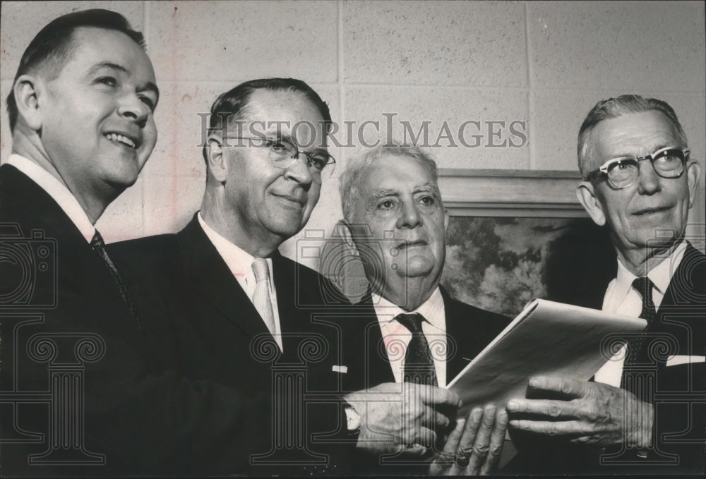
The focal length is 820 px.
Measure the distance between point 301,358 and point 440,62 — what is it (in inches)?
50.5

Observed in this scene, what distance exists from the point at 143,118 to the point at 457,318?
4.59 ft

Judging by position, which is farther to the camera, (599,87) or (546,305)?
(599,87)

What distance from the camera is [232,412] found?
288cm

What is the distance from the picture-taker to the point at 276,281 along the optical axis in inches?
121

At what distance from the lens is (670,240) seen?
127 inches

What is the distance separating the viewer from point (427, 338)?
3.09m

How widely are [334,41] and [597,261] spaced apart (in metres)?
1.35

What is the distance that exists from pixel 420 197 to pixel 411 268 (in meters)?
0.27

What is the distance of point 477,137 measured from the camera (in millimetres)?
3238

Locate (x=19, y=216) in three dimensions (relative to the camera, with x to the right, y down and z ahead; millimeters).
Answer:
(-1208, -82, 2979)

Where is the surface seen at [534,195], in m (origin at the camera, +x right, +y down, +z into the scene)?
(0.71, -0.17, 3.24)

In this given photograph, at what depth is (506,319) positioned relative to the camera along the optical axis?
315cm

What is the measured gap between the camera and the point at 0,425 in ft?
9.58

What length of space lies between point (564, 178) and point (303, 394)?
1321 mm

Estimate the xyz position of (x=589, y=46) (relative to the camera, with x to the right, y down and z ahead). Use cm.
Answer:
(96, -78, 335)

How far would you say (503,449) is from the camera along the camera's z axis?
304cm

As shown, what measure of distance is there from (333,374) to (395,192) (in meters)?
0.72

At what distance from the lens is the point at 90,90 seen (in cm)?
299
